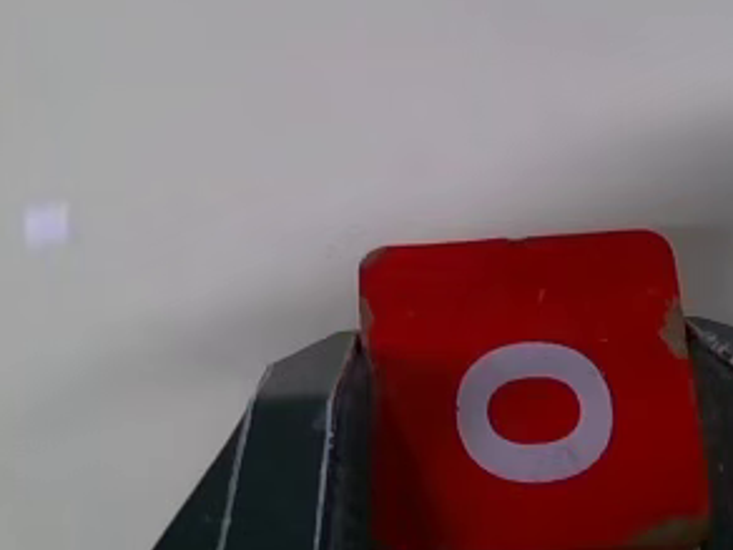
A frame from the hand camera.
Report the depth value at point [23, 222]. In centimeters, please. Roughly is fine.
12 cm
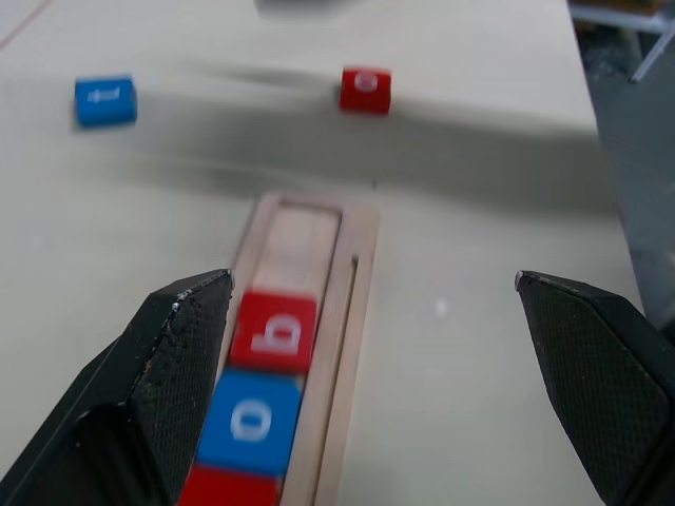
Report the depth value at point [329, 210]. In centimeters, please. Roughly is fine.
21 cm
